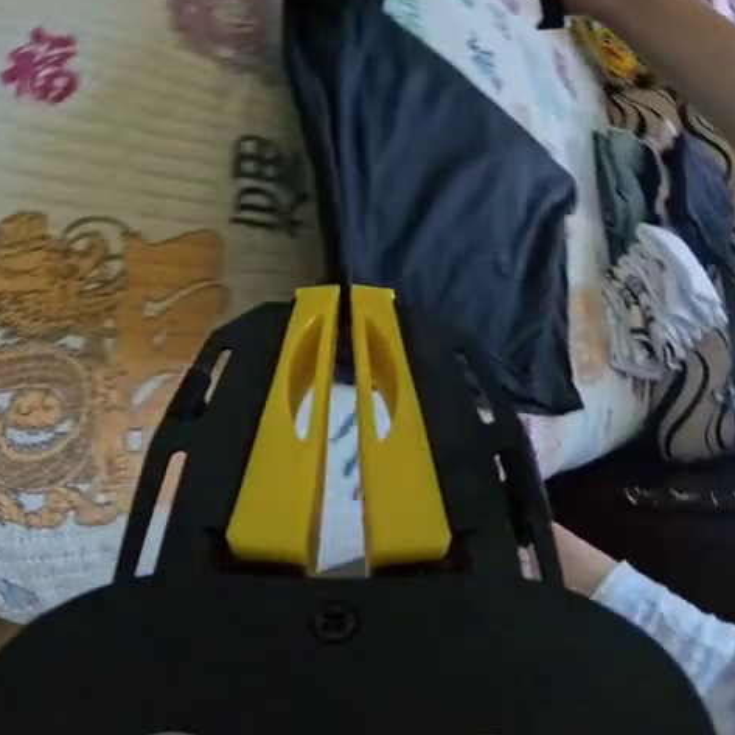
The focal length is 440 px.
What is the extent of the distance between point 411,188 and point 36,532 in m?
0.433

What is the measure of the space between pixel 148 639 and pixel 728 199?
54.97 inches

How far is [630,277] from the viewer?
85.5 centimetres

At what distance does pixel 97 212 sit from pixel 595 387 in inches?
33.57

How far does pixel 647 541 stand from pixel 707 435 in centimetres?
44.2

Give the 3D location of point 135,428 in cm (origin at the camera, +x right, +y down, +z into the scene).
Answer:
(-15.2, 4.5, 26.8)

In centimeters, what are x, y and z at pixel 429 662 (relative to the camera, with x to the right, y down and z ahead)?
(0.8, 3.8, 5.0)

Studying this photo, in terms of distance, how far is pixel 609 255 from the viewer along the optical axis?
942 millimetres

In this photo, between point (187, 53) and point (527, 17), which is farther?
point (527, 17)

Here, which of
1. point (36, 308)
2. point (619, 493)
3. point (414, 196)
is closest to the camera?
point (36, 308)

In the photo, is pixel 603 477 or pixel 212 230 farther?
pixel 603 477

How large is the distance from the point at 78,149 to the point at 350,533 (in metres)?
0.382

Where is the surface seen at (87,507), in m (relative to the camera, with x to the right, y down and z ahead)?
(-0.174, 0.097, 0.241)

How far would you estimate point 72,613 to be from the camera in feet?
0.163

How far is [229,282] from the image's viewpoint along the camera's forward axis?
12.24 inches

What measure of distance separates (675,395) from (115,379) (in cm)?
136.9

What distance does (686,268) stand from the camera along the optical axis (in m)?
0.736

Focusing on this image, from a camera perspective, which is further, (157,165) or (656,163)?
(656,163)

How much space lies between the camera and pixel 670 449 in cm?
113.1

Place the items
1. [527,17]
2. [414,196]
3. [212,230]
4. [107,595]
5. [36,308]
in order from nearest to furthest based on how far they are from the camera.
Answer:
[107,595]
[36,308]
[212,230]
[414,196]
[527,17]

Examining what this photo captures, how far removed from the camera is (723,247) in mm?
902

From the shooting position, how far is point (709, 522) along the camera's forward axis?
0.805 metres

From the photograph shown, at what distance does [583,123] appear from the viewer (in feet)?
3.088
